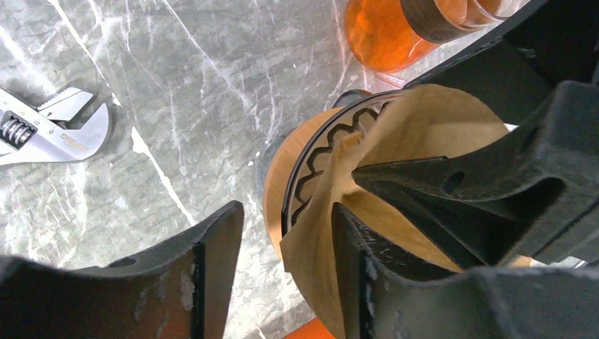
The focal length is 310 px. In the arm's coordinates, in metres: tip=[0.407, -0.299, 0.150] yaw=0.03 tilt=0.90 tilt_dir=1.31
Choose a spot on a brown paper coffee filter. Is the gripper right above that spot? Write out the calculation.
Brown paper coffee filter: at (437, 123)
Going straight down, the gripper lands at: (270, 199)
Error right in the image ≈ 0.056 m
Error up in the image ≈ 0.040 m
Image right, in the arm's axes = (cos(yaw), sin(yaw)) = (cos(0.03), sin(0.03)) = (1.000, 0.030)
Image up, in the arm's axes = (-sin(yaw), cos(yaw)) = (-0.030, 1.000)
Move = error right * image right + error up * image up = 0.056 * (1.000, 0.030) + 0.040 * (-0.030, 1.000) = (0.055, 0.042) m
Goal = tip + move = (0.407, -0.299) + (0.055, 0.042) = (0.462, -0.257) m
Distance to move = sqrt(0.055^2 + 0.042^2) = 0.069 m
Lined up (within 0.02 m)? 0.069 >= 0.02, so no
